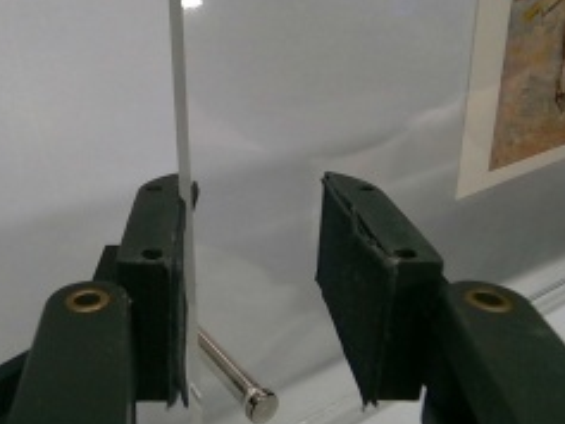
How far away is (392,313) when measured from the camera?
0.268ft

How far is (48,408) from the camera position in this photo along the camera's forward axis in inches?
2.01

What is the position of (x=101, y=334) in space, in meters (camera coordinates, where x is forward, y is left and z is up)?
(0.063, 0.023, -0.015)

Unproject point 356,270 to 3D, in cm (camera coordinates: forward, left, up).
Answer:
(9.2, -1.2, -1.0)

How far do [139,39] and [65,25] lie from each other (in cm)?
3.5

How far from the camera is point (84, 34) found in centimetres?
22.4

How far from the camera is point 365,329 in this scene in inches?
3.49

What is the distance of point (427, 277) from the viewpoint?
8.1 cm

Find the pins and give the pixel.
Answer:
[239, 375]

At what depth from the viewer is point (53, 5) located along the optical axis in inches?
8.99

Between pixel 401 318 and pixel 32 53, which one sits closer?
pixel 401 318

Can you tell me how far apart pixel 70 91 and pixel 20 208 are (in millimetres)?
63

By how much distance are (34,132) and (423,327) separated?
15.5 cm

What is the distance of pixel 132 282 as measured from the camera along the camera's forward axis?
75 millimetres

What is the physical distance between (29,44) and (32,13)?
25 millimetres

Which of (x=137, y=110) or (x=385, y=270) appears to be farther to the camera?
(x=137, y=110)

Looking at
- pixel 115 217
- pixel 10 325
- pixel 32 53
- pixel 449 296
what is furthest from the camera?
pixel 32 53

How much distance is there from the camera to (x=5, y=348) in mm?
130
